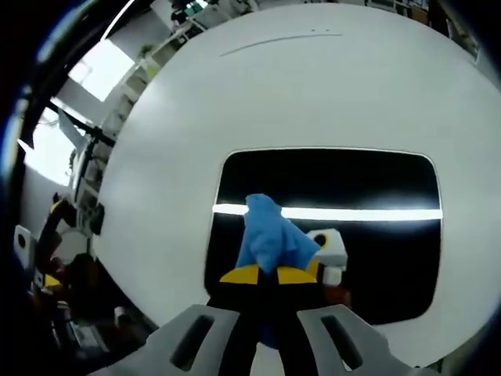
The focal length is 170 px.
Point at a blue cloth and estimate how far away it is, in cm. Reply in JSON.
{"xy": [274, 243], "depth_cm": 10.3}
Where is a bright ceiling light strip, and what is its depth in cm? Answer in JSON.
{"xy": [293, 213], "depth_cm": 13.7}
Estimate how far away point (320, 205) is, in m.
0.131
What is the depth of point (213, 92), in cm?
24.7
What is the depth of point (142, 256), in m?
0.197
